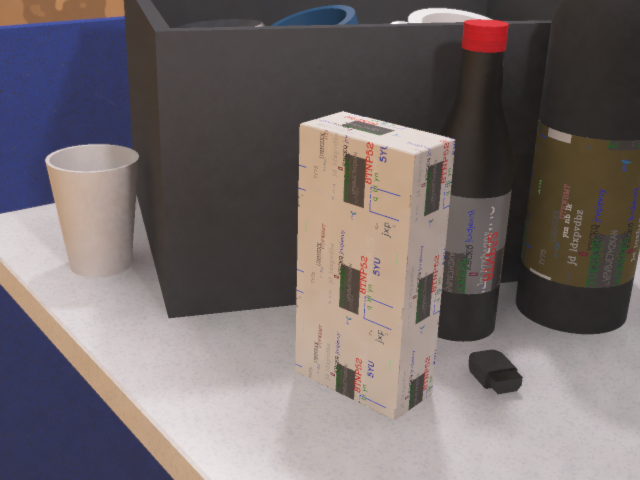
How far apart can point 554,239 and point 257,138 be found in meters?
0.234

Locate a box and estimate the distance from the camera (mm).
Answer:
(371,258), 537 mm

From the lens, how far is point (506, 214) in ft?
2.084

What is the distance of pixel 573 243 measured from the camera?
2.134ft

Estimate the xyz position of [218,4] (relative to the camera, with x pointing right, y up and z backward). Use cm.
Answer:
(-10.2, 23.7, -88.3)

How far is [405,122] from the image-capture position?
2.204 ft

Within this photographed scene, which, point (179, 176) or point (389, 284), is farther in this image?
point (179, 176)

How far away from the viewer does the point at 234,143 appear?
64.1 cm

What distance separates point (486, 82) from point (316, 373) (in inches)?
9.04

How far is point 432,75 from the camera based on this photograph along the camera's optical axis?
66.3 cm

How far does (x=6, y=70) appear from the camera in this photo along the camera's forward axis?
3.436 ft

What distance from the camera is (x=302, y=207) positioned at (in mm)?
564

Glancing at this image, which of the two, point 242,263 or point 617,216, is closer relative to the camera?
point 617,216

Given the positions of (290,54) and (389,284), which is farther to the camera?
(290,54)

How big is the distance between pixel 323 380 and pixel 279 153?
0.172m

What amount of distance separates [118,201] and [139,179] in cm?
14.8

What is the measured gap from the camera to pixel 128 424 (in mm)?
595

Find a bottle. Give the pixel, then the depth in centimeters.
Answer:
[477, 187], 61.2 centimeters

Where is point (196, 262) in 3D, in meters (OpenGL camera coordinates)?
(-0.094, -0.017, -0.669)
